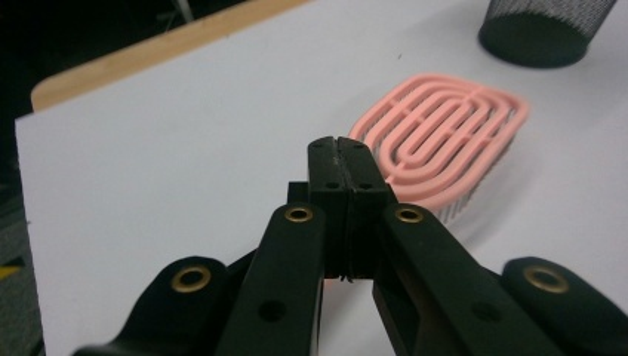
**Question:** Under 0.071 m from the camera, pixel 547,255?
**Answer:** No

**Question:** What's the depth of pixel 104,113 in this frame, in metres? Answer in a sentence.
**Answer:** The depth of pixel 104,113 is 0.277 m.

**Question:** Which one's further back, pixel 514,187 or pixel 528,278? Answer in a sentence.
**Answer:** Between pixel 514,187 and pixel 528,278, the one lying at greater depth is pixel 514,187.

